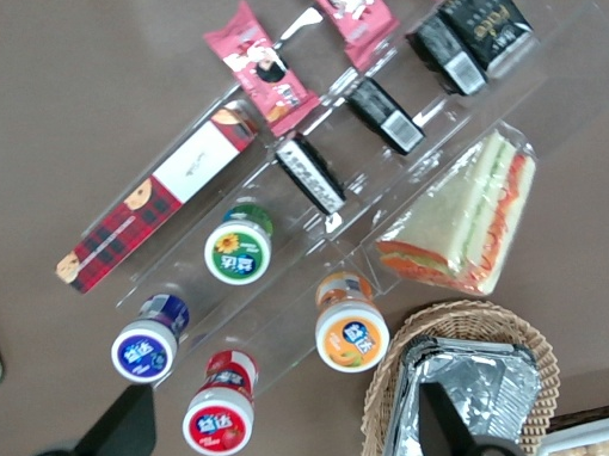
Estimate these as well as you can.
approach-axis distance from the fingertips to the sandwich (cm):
17.6
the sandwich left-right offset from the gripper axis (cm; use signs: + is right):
11.4
